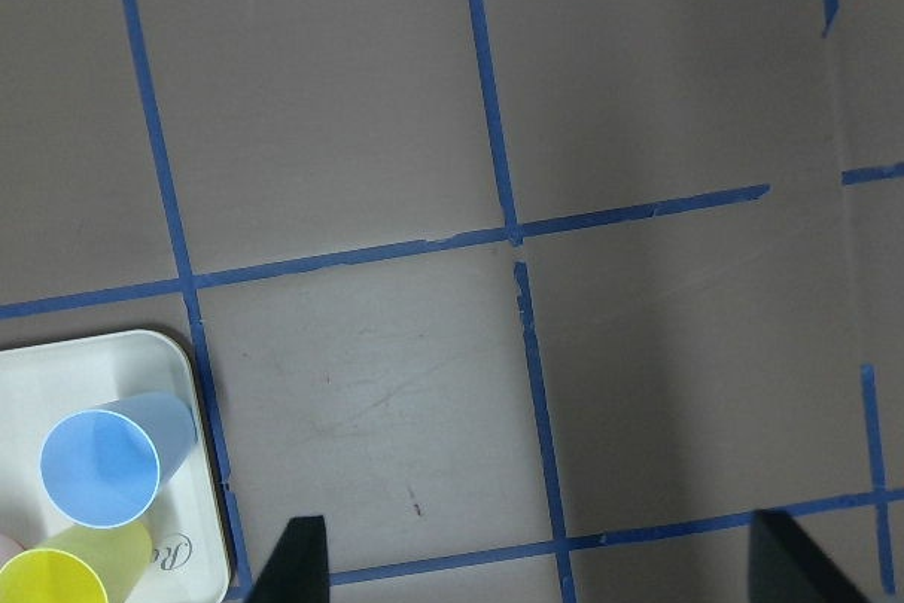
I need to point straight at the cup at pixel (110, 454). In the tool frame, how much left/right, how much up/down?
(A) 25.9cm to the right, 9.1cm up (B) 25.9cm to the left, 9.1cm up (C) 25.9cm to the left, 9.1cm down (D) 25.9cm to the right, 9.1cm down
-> (C) 25.9cm to the left, 9.1cm down
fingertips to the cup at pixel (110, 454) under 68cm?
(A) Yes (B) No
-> (A) Yes
